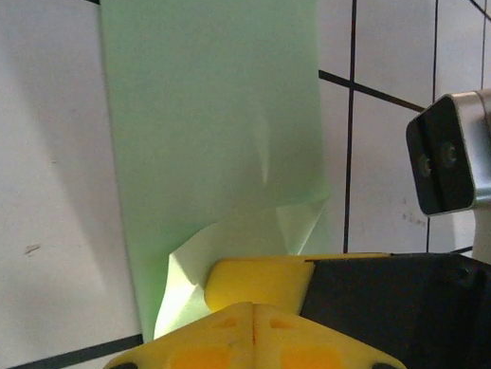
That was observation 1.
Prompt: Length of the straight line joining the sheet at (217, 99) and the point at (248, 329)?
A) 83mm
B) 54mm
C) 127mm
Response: A)

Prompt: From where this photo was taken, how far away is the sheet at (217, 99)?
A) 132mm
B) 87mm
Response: A)

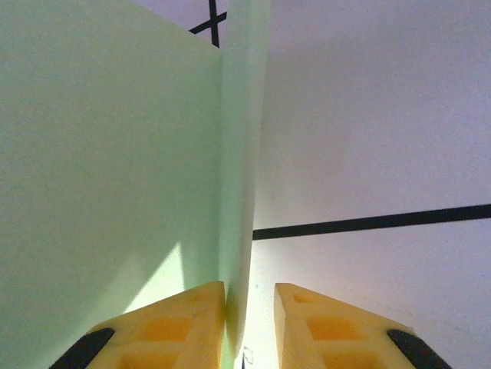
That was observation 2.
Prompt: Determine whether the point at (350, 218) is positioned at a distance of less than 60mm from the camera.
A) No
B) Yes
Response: A)

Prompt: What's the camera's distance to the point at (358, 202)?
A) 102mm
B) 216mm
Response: A)

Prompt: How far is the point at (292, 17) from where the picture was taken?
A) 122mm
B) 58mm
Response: A)

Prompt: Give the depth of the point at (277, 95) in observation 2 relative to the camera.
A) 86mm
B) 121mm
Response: B)

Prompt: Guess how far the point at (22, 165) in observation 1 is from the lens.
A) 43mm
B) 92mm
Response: B)

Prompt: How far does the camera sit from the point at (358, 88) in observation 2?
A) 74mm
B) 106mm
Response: B)

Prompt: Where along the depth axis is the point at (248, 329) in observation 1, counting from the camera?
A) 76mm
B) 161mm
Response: A)

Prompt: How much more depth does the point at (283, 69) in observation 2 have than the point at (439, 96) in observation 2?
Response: 28mm

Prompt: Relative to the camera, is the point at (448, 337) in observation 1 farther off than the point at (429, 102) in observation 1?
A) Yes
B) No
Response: B)

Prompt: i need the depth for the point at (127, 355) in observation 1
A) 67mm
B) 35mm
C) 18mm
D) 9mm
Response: A)

